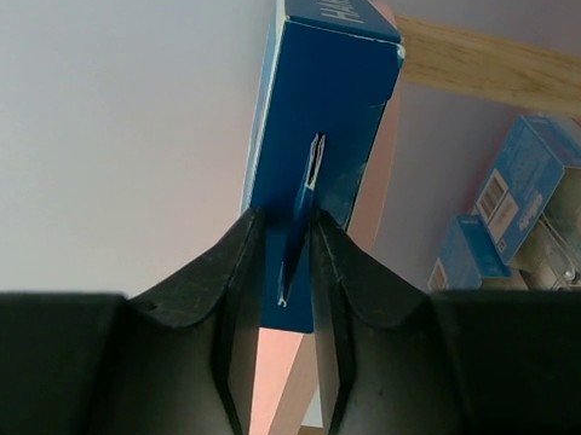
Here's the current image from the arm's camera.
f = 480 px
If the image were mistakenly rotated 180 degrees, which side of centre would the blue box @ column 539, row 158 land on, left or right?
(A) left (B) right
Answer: (A)
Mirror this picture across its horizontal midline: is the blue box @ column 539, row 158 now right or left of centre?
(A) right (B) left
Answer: (A)
